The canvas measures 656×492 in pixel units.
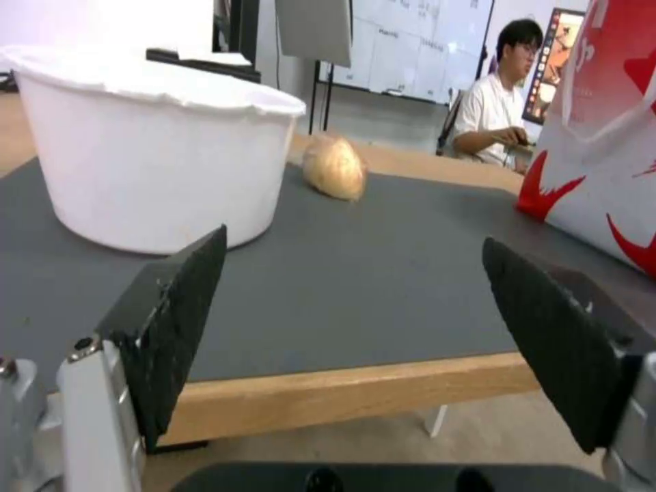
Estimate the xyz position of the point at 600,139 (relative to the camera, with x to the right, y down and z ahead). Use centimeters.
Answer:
(36.2, -10.9, 43.5)

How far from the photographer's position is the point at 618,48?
0.40 metres

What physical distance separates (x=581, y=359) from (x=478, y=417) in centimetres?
148.1

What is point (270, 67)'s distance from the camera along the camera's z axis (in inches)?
106.92

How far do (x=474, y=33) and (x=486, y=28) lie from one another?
12.2 cm

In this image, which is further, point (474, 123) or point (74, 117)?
point (474, 123)

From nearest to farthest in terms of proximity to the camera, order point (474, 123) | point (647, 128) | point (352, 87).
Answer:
point (647, 128), point (474, 123), point (352, 87)

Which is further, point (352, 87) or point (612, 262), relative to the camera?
point (352, 87)

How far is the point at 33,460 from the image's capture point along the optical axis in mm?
71

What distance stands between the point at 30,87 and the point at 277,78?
107.54 inches

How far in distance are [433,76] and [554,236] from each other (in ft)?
9.11

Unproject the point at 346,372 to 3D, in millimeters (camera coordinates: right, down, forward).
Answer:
(12, 58, 209)

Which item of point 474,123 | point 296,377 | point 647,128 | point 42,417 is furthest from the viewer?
point 474,123

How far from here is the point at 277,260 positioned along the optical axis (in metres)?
0.31

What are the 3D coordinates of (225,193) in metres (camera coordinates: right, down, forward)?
(-0.084, -0.034, 0.270)

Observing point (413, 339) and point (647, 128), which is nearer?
point (413, 339)

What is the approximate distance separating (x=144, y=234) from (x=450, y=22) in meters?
3.19

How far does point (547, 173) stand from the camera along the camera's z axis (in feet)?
1.73

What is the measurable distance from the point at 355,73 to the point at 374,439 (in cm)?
225.2

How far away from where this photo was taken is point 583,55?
1.421 ft

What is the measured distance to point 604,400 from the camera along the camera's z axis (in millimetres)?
77

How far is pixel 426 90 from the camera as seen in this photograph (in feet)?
9.84

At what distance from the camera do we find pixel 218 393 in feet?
0.59
